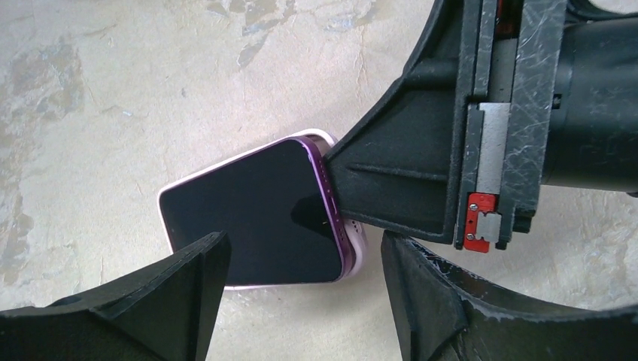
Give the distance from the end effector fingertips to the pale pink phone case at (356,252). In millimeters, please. 24 millimetres
